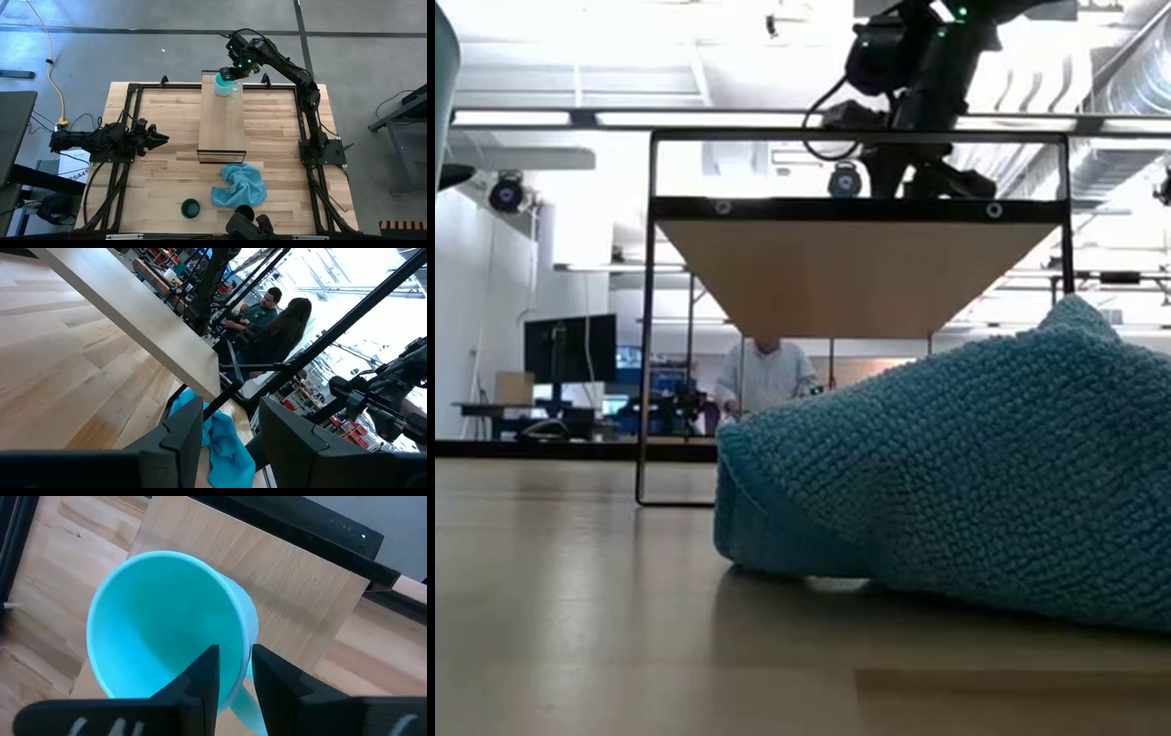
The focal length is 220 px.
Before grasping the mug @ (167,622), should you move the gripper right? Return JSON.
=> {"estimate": false}
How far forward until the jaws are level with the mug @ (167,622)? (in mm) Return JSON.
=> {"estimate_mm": 36}
